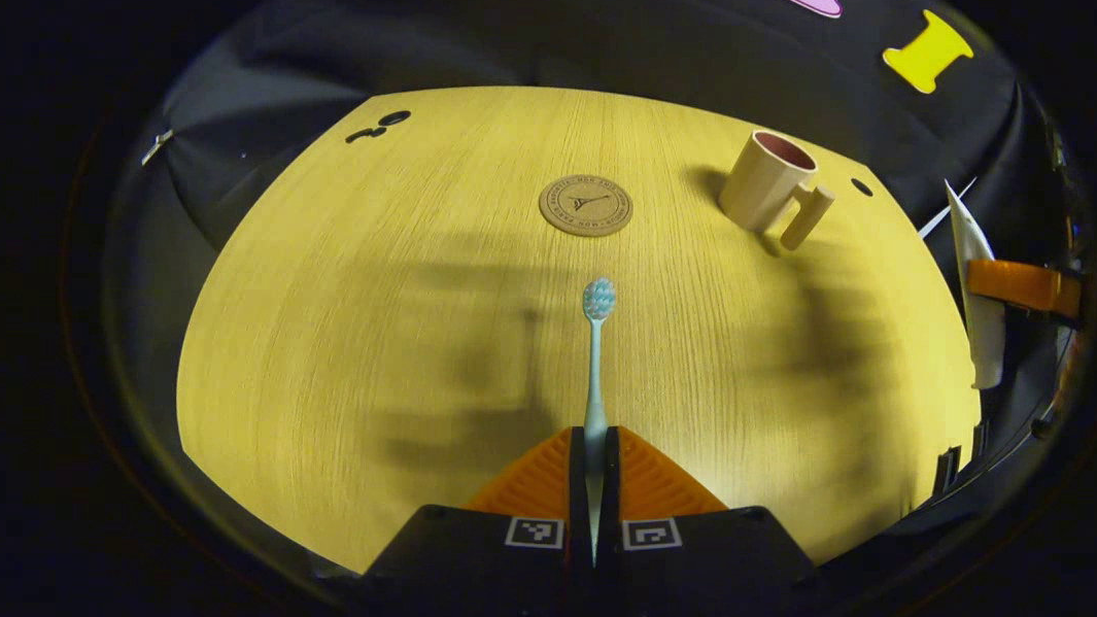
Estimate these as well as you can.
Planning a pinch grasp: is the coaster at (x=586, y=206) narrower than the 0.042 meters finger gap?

no

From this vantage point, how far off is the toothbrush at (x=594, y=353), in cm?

15.1 centimeters

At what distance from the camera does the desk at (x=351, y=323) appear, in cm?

19.5 centimeters

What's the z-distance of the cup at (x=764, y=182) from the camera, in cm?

27.7 centimeters

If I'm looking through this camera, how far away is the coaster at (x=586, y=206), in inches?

11.9 inches

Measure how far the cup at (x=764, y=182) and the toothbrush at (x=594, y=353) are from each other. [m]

0.255 meters

